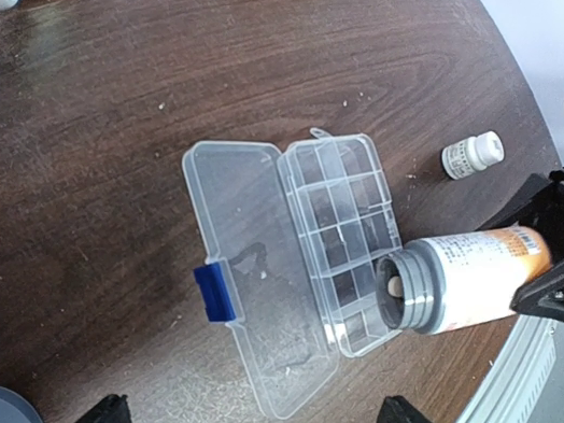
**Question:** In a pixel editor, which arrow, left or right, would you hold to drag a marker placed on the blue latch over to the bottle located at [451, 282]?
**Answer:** Right.

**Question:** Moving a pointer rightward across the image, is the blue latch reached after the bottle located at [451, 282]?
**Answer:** No.

